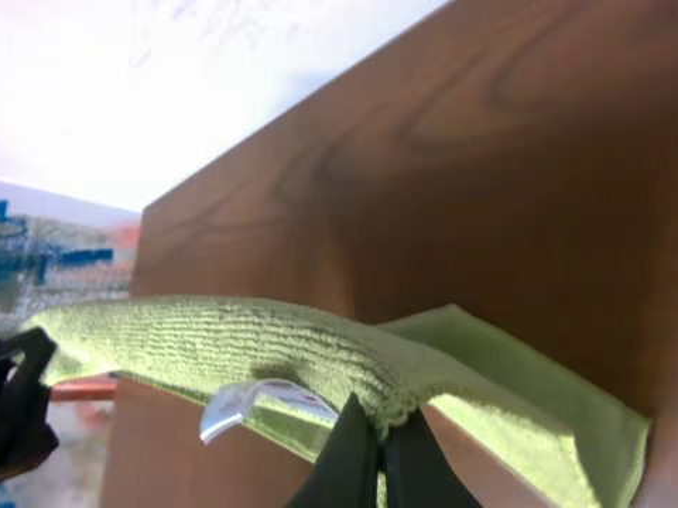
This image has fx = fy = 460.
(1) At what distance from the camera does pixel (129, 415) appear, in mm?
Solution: 793 millimeters
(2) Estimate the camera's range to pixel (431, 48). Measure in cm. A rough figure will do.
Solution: 38 centimeters
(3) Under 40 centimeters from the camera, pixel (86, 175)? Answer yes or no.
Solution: No
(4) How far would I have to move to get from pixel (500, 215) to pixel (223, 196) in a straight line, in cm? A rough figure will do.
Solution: 45 centimeters
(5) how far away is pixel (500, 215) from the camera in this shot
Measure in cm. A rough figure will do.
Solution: 30 centimeters
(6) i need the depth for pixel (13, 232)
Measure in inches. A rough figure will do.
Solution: 39 inches
